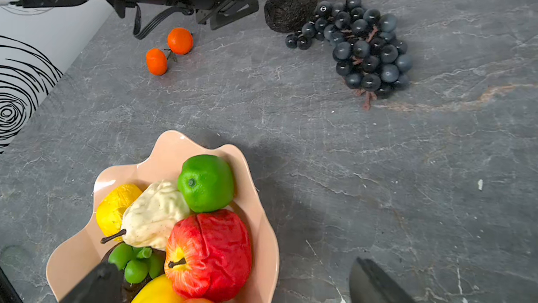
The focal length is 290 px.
Q1. Pulling the fruit bowl at (x=77, y=255) to centre it in the picture: is the leading edge its right or left side?
A1. right

Q2. Compared with the green lime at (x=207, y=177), does the red apple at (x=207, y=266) have more room between it and the photo's top edge?
A2. yes

